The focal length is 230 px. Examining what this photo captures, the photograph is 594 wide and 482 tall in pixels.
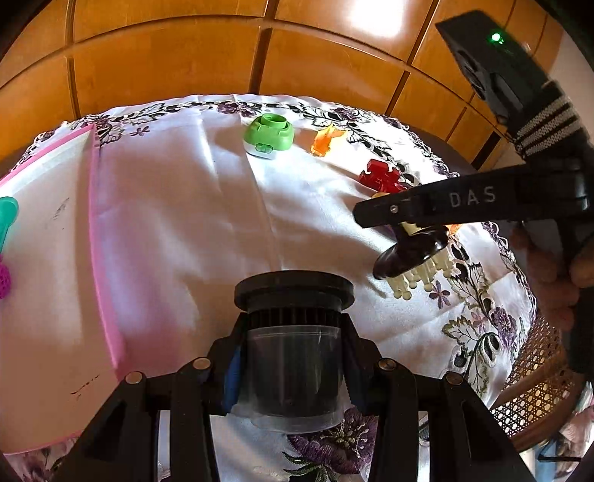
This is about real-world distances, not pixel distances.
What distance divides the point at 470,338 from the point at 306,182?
0.214 m

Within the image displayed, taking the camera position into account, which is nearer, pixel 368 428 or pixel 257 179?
pixel 368 428

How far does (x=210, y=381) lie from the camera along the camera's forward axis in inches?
2.53

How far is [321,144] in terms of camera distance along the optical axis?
262 millimetres

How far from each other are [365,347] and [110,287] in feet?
0.478

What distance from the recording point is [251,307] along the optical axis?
0.318 feet

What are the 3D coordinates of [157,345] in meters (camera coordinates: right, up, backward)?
(-0.074, -0.054, -0.099)

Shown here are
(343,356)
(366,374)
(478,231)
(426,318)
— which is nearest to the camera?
(366,374)

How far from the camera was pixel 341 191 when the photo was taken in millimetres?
231

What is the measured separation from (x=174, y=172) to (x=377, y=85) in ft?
1.792

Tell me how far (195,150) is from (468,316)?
12.43 inches

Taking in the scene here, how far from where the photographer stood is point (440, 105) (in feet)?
1.886

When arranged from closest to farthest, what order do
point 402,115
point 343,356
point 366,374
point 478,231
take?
point 366,374 → point 343,356 → point 478,231 → point 402,115

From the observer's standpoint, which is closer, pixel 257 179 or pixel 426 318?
pixel 426 318

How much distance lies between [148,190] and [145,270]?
0.264 ft

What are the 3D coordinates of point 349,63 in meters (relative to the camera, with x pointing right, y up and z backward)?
(0.120, 0.409, -0.412)

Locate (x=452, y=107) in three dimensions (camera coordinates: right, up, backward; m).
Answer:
(0.548, 0.486, -0.593)

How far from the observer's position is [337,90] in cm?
46.9

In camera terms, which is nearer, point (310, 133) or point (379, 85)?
point (310, 133)

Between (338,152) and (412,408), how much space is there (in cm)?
29.1

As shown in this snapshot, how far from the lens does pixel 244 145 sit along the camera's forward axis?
228 mm

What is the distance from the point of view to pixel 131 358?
88 millimetres

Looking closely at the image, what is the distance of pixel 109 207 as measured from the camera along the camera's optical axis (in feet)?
0.473
